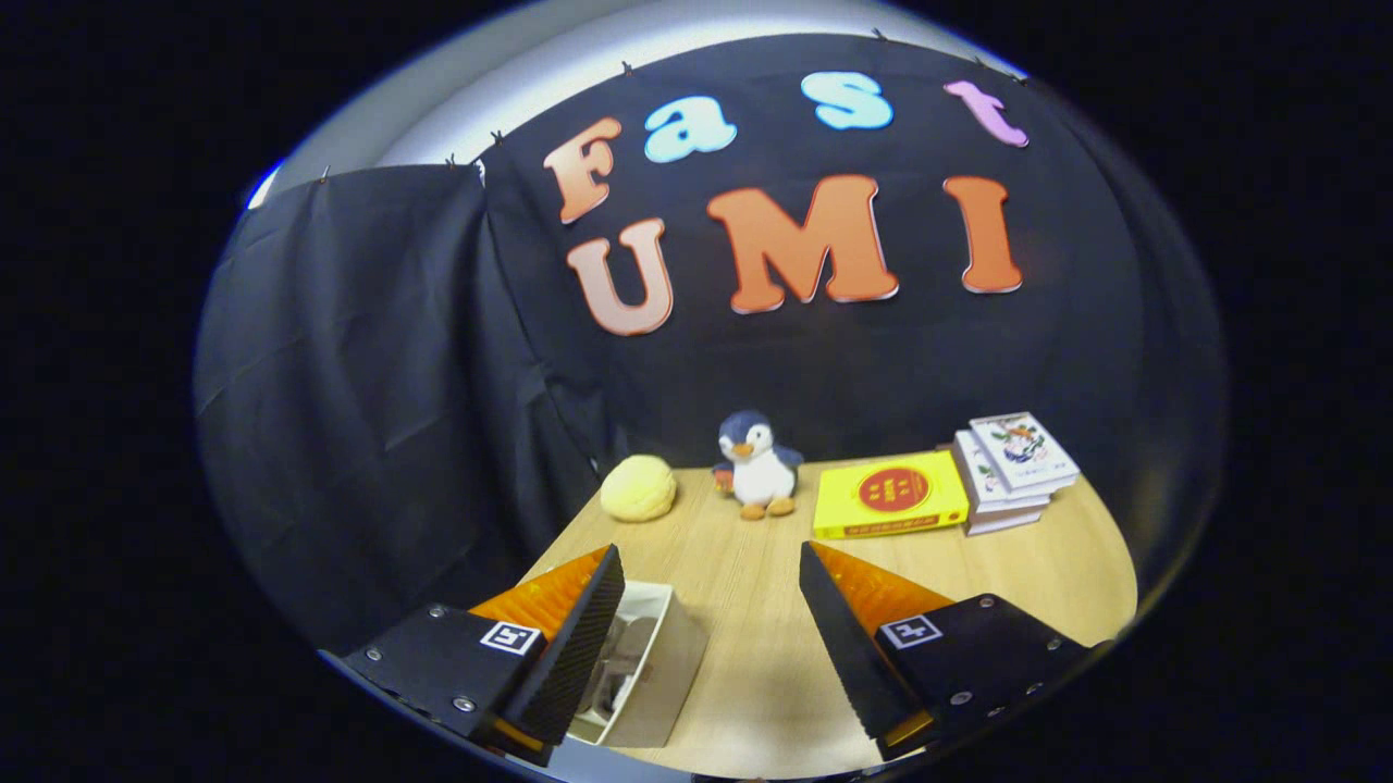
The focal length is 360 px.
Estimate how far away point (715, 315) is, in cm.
82.4
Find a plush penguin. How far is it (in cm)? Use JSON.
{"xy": [756, 474], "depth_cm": 66.3}
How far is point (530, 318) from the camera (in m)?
1.077
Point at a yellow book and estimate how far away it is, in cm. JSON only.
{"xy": [892, 496], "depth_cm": 54.2}
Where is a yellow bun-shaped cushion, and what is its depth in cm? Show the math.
Position in the image: (640, 485)
Edge pixels: (601, 488), (676, 488)
Size in the image = 676 − 601 = 75 px
Physical size ≈ 15.9 cm
Distance from the camera = focal length × physical size ÷ size in the image = 360 × 15.9 ÷ 75 = 76.3 cm
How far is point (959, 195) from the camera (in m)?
0.474
